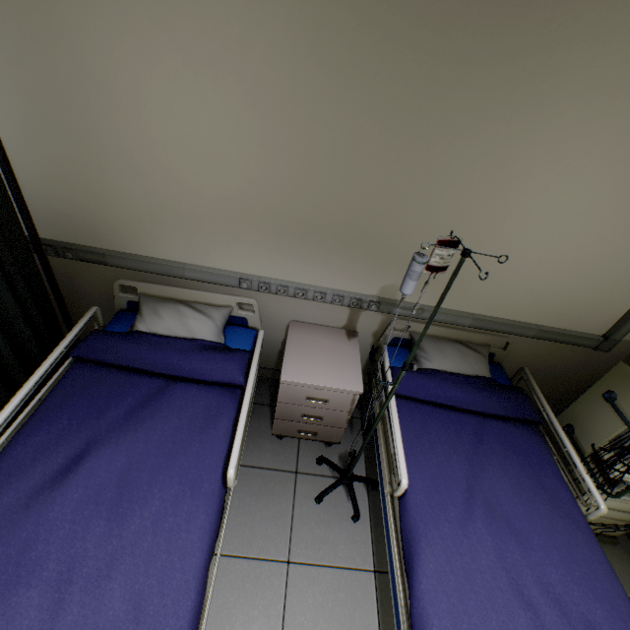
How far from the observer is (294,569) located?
69.1 inches

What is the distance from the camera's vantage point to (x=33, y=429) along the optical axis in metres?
1.47

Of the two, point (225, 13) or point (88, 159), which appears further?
point (88, 159)

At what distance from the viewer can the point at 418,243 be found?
1943 mm

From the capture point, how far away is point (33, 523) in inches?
47.9

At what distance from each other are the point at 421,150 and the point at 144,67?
1387 mm

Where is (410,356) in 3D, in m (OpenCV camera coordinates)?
(0.42, 0.18, 1.37)

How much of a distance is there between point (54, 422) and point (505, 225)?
2605mm

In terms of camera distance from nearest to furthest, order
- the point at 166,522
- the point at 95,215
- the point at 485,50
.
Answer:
the point at 166,522
the point at 485,50
the point at 95,215

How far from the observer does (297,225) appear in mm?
1906

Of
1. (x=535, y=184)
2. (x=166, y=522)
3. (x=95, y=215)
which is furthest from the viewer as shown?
(x=95, y=215)

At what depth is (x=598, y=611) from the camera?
1323 mm

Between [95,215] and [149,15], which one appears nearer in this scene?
[149,15]

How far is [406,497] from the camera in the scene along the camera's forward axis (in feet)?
5.11

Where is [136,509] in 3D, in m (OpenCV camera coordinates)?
(-0.74, 0.81, 1.31)

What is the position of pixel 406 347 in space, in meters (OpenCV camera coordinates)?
(0.69, 0.25, 2.39)

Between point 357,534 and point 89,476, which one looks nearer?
point 89,476

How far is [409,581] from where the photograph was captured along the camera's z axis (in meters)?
1.34

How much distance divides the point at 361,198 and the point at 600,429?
1.87 m

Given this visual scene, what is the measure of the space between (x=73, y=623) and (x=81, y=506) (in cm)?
37

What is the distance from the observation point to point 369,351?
254cm

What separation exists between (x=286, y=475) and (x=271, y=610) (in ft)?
2.21

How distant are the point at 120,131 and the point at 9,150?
2.17 ft
